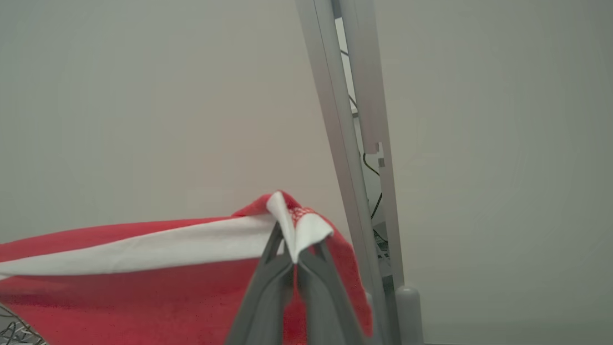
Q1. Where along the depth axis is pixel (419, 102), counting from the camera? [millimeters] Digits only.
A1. 301

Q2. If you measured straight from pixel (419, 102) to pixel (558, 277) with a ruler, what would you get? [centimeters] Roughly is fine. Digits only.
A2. 31

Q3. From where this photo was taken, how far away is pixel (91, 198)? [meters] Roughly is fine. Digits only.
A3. 0.45

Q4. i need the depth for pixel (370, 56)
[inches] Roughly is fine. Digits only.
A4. 11

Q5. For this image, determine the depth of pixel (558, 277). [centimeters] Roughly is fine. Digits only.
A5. 36

